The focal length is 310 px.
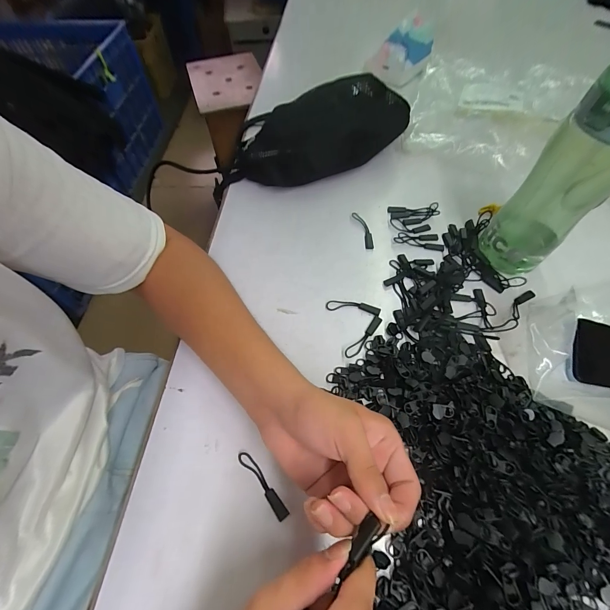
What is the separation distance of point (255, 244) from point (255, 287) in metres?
0.066

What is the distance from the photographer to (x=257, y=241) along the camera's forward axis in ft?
1.326

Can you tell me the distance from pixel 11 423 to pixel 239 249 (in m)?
0.269

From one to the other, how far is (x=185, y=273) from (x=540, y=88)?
0.676 meters

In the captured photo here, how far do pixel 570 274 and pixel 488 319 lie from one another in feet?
0.474

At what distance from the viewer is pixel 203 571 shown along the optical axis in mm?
242

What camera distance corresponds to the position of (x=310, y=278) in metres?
0.373

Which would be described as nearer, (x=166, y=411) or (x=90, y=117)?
(x=166, y=411)

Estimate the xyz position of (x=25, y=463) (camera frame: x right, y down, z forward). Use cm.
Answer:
(-24.0, 13.6, 26.9)

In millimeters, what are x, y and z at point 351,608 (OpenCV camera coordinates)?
(23, 150, 155)

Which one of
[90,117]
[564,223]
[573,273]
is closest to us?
[564,223]

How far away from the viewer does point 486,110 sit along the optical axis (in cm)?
50.6

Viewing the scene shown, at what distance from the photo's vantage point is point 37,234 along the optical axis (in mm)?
211

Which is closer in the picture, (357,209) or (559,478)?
(559,478)

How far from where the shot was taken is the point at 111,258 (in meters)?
0.260

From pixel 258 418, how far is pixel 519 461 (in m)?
0.221

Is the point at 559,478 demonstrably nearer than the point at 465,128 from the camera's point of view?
Yes

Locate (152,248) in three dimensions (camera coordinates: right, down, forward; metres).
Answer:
(-0.139, -0.051, 0.286)

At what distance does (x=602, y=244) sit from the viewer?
41.9 centimetres

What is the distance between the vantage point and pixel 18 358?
0.772ft

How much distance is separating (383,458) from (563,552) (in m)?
0.154

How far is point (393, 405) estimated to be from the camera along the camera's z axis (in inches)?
11.60

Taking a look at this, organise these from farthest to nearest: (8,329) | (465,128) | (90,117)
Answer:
(90,117), (465,128), (8,329)
